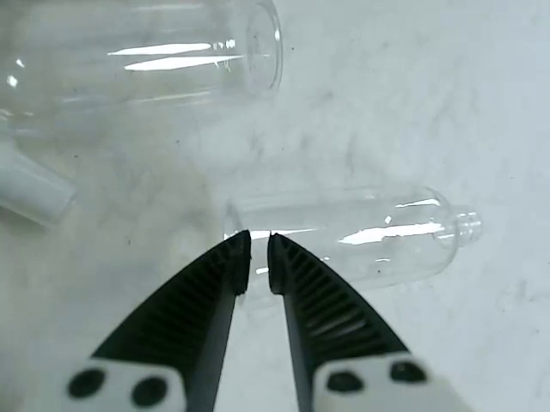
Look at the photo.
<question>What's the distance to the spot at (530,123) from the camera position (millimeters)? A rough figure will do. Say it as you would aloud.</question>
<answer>two hundred fifty-nine millimetres</answer>
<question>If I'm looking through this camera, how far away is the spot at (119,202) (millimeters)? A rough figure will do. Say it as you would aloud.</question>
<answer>one hundred seventy-six millimetres</answer>
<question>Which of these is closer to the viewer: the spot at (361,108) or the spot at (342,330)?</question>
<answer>the spot at (342,330)</answer>
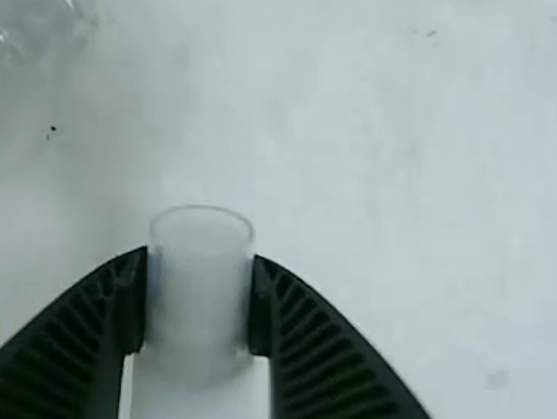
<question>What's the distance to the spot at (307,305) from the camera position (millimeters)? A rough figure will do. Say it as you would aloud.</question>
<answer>one hundred twenty-one millimetres</answer>
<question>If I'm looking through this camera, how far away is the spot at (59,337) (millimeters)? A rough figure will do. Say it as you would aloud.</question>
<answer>one hundred six millimetres</answer>
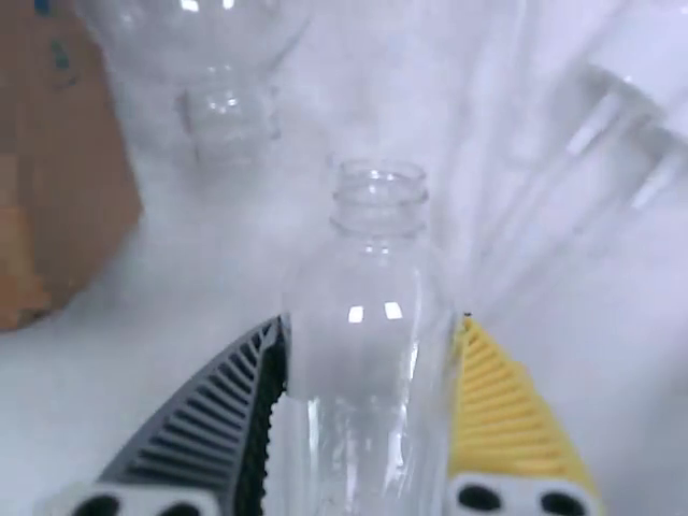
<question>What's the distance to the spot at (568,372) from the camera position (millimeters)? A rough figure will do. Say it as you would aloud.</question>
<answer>one hundred sixty-one millimetres</answer>
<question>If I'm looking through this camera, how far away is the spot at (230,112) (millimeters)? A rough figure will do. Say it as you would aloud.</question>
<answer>one hundred twenty-three millimetres</answer>
